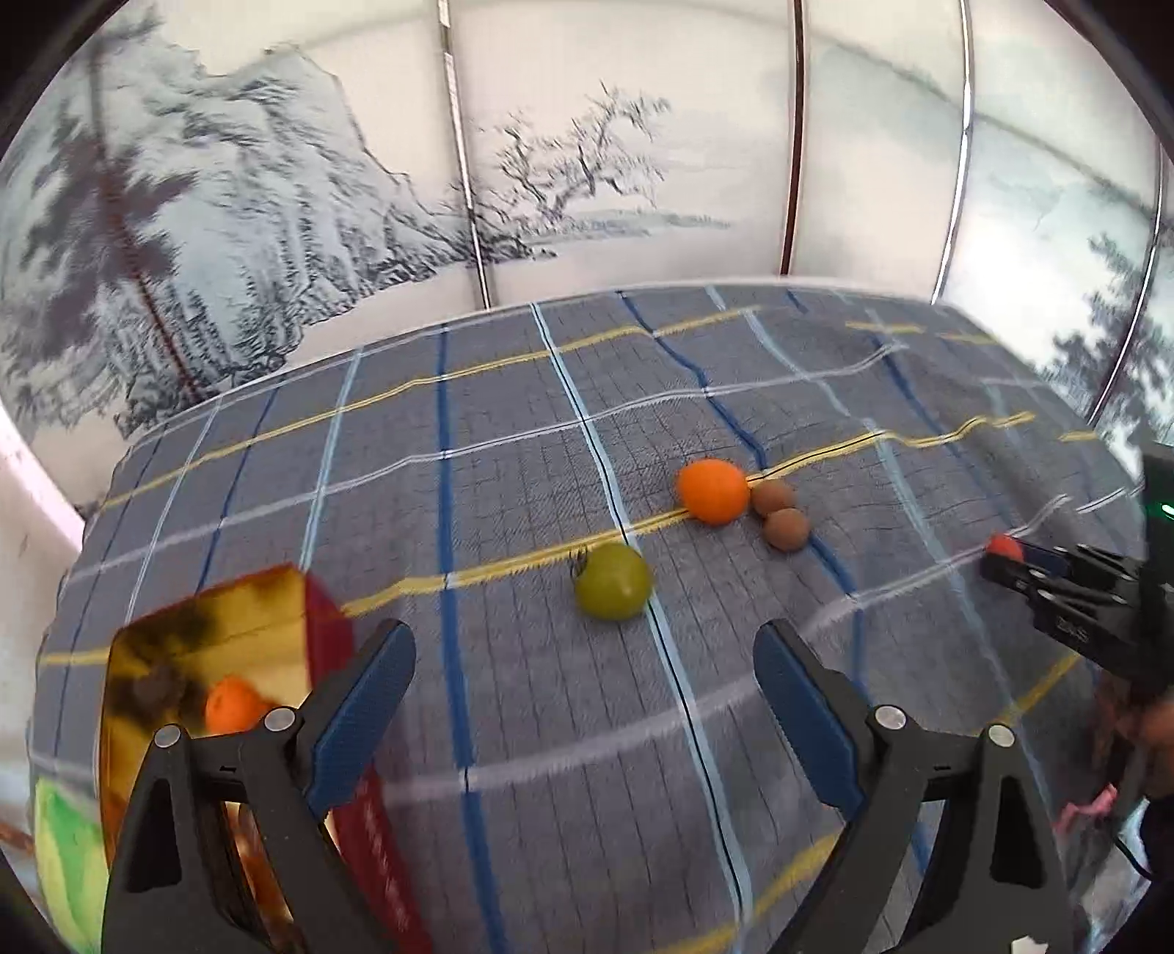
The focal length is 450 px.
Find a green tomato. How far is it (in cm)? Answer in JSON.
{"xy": [613, 584], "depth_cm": 20.3}
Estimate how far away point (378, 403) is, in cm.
37.0
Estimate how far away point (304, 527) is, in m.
0.28
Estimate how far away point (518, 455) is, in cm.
30.9
